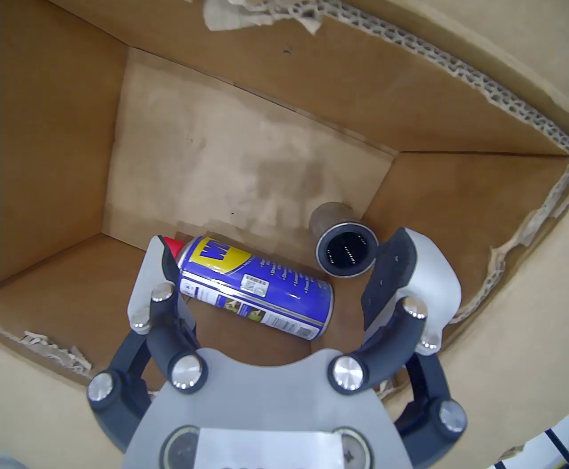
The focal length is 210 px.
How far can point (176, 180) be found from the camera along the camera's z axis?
241mm

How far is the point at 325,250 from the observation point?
181 mm

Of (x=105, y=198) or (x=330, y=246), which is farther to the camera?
(x=105, y=198)

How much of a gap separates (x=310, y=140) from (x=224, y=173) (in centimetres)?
9.8

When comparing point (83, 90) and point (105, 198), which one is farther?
point (105, 198)

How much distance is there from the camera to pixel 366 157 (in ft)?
0.702

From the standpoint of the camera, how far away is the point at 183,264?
207 millimetres

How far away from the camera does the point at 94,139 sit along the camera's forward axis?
0.698 feet

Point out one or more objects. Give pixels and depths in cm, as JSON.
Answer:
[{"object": "short metal cylinder", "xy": [346, 249], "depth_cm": 19.1}, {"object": "box", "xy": [57, 132], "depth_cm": 17.4}]

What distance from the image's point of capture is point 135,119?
223 mm

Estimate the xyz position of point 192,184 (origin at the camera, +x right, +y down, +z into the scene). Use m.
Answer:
(-0.093, -0.048, 0.241)

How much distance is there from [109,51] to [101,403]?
0.274m

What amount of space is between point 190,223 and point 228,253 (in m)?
0.071

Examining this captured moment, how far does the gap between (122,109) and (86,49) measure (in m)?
0.062

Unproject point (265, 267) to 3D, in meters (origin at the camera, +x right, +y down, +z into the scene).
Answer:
(-0.010, 0.044, 0.225)

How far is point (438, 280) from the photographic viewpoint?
0.079 metres

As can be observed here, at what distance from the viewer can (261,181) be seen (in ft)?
0.761
